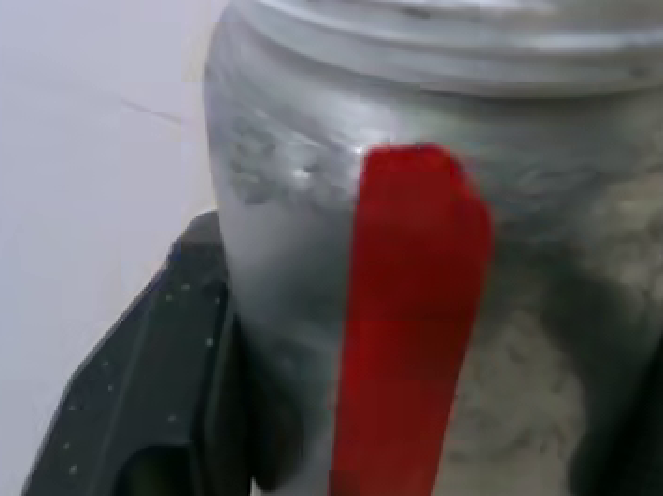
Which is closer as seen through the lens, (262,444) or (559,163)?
(559,163)

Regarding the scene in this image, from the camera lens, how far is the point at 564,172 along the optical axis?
0.053 meters

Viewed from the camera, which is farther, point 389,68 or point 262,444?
point 262,444

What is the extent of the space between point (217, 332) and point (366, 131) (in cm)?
2.4

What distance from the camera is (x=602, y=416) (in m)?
0.066

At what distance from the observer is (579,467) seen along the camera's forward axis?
7.0 cm

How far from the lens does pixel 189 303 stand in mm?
68

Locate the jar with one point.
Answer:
[464,265]

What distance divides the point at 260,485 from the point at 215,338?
0.073 feet

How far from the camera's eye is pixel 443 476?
0.066 m

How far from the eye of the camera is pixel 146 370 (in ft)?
0.209

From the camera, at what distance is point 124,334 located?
68 millimetres

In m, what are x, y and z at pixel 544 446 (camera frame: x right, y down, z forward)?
(0.019, 0.017, 0.065)

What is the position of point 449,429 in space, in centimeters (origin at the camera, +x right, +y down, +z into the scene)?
(1.0, 1.5, 6.2)

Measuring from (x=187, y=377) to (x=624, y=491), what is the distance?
0.044m

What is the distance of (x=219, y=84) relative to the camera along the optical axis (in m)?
0.061
